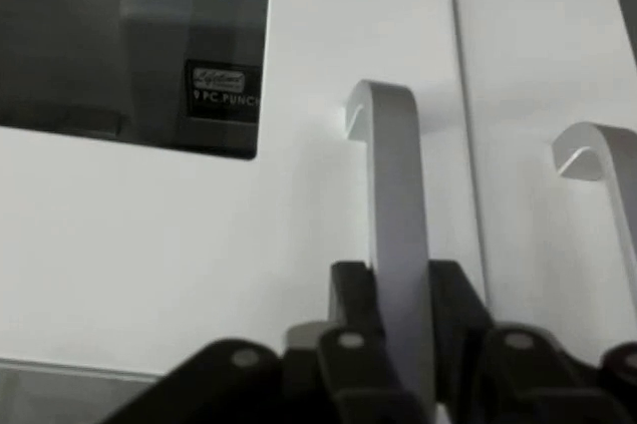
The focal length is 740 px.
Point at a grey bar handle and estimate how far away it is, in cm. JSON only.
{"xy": [382, 117], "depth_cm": 19.5}
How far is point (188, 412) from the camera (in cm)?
10.5
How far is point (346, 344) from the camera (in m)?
0.125
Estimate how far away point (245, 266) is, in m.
0.196
